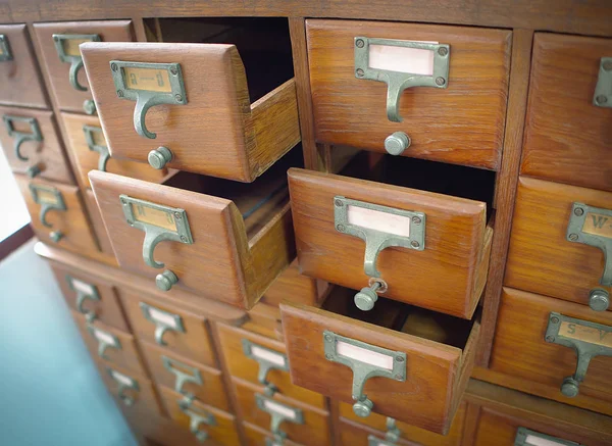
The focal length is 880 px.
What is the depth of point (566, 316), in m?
0.711
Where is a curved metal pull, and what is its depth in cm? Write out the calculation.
Pixel: (399, 77)
Edges: (355, 67), (448, 73)
Size in pixels = sqrt((448 - 355)^2 + (73 - 67)^2) = 93 px
Physical size ≈ 7.0 cm
Depth = focal length * physical size / size in pixels = 880 * 7.0 / 93 = 66.2 cm
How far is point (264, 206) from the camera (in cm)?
87.4
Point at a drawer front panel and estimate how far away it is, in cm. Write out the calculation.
Pixel: (416, 105)
Edges: (310, 72), (504, 105)
Size in pixels = sqrt((504 - 310)^2 + (105 - 72)^2) = 197 px
Physical size ≈ 15.1 cm
Depth = focal length * physical size / size in pixels = 880 * 15.1 / 197 = 67.5 cm
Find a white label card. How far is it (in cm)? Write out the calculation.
Pixel: (364, 355)
Edges: (336, 346), (392, 364)
Size in pixels = sqrt((392 - 336)^2 + (364 - 346)^2) = 59 px
Physical size ≈ 4.9 cm
Depth = focal length * physical size / size in pixels = 880 * 4.9 / 59 = 73.1 cm
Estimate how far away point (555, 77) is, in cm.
61.6
